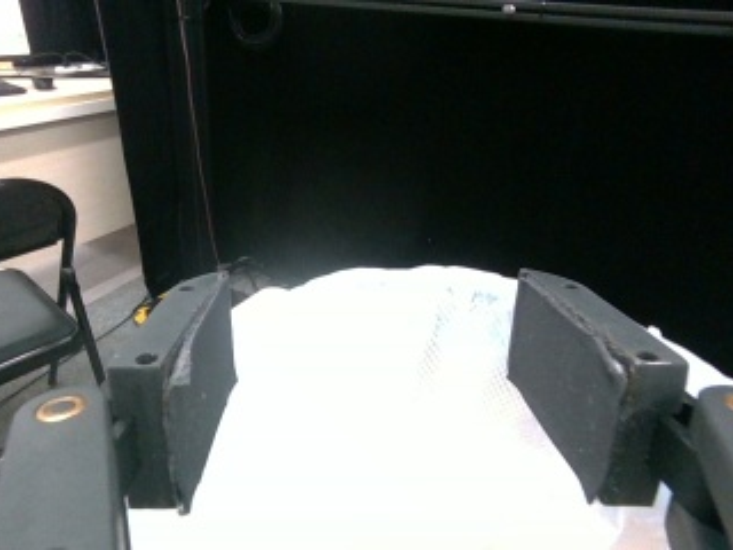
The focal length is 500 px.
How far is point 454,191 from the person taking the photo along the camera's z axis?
135.3 cm

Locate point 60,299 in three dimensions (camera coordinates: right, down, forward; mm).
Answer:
(-687, 54, 1054)

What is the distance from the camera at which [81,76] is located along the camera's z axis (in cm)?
166.8

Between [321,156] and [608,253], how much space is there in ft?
2.68

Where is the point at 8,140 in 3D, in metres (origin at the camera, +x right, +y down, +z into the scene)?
(-1.031, -0.386, 1.331)

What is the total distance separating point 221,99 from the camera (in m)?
1.58

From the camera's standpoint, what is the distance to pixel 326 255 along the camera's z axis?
5.371 feet

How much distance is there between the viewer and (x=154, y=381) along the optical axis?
67mm

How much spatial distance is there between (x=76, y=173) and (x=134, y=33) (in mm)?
575

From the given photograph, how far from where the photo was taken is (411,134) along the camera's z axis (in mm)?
1343

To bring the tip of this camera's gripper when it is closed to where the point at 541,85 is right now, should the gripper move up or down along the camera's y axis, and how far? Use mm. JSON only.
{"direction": "up", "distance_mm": 436}

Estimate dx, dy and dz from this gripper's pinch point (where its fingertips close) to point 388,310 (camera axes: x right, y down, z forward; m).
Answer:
(0.010, 0.012, 0.141)

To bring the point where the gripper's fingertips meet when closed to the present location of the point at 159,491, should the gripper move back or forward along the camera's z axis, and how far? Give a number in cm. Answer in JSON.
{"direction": "back", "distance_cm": 4.1}

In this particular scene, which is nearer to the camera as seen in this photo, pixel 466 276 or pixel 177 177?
pixel 466 276

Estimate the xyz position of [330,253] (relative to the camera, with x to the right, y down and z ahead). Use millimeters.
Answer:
(-119, -71, 1624)

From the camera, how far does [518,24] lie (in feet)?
3.71

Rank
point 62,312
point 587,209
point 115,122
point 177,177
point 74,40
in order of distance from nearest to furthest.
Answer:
point 62,312, point 587,209, point 177,177, point 115,122, point 74,40

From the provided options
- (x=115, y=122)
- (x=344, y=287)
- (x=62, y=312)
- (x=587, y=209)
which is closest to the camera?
(x=344, y=287)

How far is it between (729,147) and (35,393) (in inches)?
71.16

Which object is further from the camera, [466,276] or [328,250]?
[328,250]

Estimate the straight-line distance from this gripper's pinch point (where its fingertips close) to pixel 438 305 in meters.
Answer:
0.15

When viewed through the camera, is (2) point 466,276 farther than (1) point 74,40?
No

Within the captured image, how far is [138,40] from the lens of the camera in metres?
1.24

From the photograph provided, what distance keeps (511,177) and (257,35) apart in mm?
838

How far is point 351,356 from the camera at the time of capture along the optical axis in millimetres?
241

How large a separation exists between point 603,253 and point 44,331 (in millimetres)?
1271

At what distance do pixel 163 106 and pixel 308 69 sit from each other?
428mm
